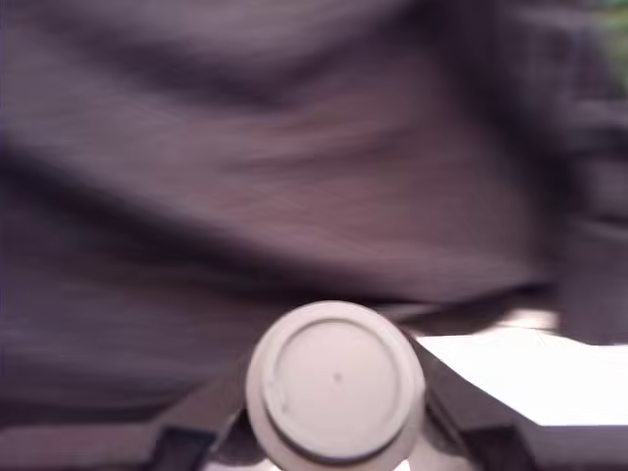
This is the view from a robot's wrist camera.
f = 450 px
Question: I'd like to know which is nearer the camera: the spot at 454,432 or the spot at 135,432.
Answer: the spot at 135,432

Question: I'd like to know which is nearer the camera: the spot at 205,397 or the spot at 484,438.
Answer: the spot at 484,438

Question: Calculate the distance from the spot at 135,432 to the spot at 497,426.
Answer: 5.6 cm

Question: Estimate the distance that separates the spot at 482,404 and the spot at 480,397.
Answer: 0.3 cm

